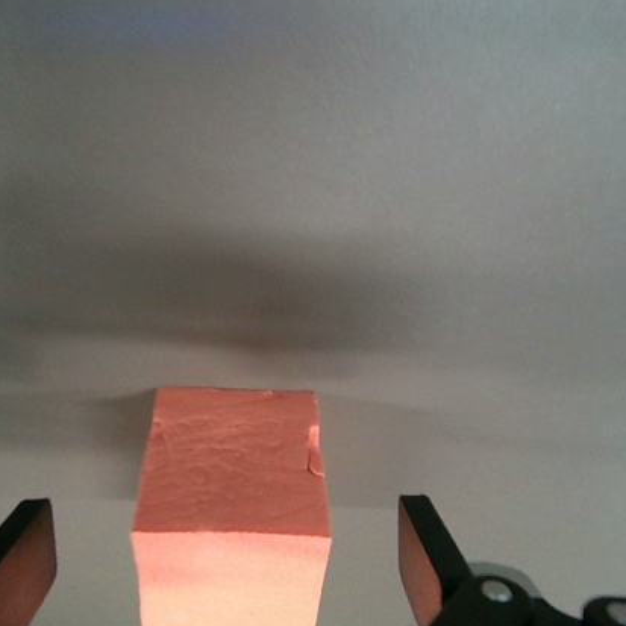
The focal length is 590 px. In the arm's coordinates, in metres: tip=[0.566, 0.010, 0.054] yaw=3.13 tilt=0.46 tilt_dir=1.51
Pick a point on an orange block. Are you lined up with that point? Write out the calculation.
Orange block: at (229, 537)
Spot straight below the gripper: (227, 506)
Gap right in the image ≈ 0.001 m
Gap up in the image ≈ 0.003 m
Image right, in the arm's axes = (cos(yaw), sin(yaw)) = (cos(3.13), sin(3.13)) = (-1.000, 0.012)
Image up, in the arm's axes = (-sin(yaw), cos(yaw)) = (-0.012, -1.000)
Move = gap right × image right + gap up × image up = 0.001 × (-1.000, 0.012) + 0.003 × (-0.012, -1.000) = (-0.001, -0.003) m
New position = tip + move = (0.566, 0.010) + (-0.001, -0.003) = (0.565, 0.007) m
Length of the move = √((-0.001)² + (-0.003)²) = 0.003 m
Lined up (within 0.02 m)? 0.003 < 0.02, so yes
